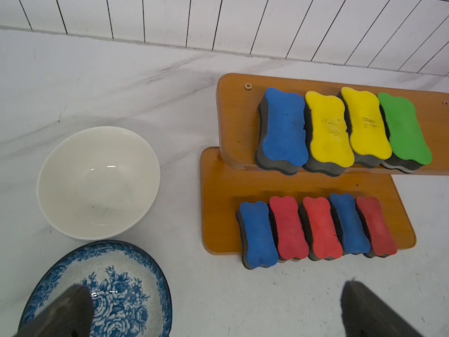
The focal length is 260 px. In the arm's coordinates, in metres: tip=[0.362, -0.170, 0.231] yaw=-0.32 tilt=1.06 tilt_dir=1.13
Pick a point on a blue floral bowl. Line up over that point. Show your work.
Blue floral bowl: pixel (161, 286)
Spot straight below the gripper: (171, 313)
Gap right in the picture: about -0.010 m
Gap up in the picture: about 0.020 m
Picture right, in the arm's axes = (cos(yaw), sin(yaw)) = (cos(-0.32), sin(-0.32)) = (0.949, -0.315)
Picture up, in the arm's axes = (-sin(yaw), cos(yaw)) = (0.315, 0.949)
Move = gap right * picture right + gap up * picture up = -0.010 * (0.949, -0.315) + 0.020 * (0.315, 0.949) = (-0.003, 0.022) m
New position = tip + move = (0.362, -0.170) + (-0.003, 0.022) = (0.359, -0.148) m
Distance to move = sqrt((-0.003)^2 + 0.022^2) = 0.022 m
Already lined up (within 0.02 m)? 0.022 >= 0.02, so no
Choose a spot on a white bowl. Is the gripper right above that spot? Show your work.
White bowl: pixel (64, 161)
Spot straight below the gripper: (171, 313)
Gap right in the picture: about -0.124 m
Gap up in the picture: about 0.133 m
Picture right, in the arm's axes = (cos(yaw), sin(yaw)) = (cos(-0.32), sin(-0.32)) = (0.949, -0.315)
Picture up, in the arm's axes = (-sin(yaw), cos(yaw)) = (0.315, 0.949)
Move = gap right * picture right + gap up * picture up = -0.124 * (0.949, -0.315) + 0.133 * (0.315, 0.949) = (-0.076, 0.165) m
New position = tip + move = (0.362, -0.170) + (-0.076, 0.165) = (0.286, -0.005) m
Distance to move = sqrt((-0.076)^2 + 0.165^2) = 0.182 m
Lined up (within 0.02 m)? 0.182 >= 0.02, so no
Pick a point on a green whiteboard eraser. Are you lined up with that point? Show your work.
Green whiteboard eraser: pixel (403, 129)
Spot straight below the gripper: (171, 313)
Gap right in the picture: about 0.186 m
Gap up in the picture: about 0.127 m
Picture right, in the arm's axes = (cos(yaw), sin(yaw)) = (cos(-0.32), sin(-0.32)) = (0.949, -0.315)
Picture up, in the arm's axes = (-sin(yaw), cos(yaw)) = (0.315, 0.949)
Move = gap right * picture right + gap up * picture up = 0.186 * (0.949, -0.315) + 0.127 * (0.315, 0.949) = (0.217, 0.062) m
New position = tip + move = (0.362, -0.170) + (0.217, 0.062) = (0.579, -0.108) m
Distance to move = sqrt(0.217^2 + 0.062^2) = 0.226 m
Lined up (within 0.02 m)? 0.226 >= 0.02, so no
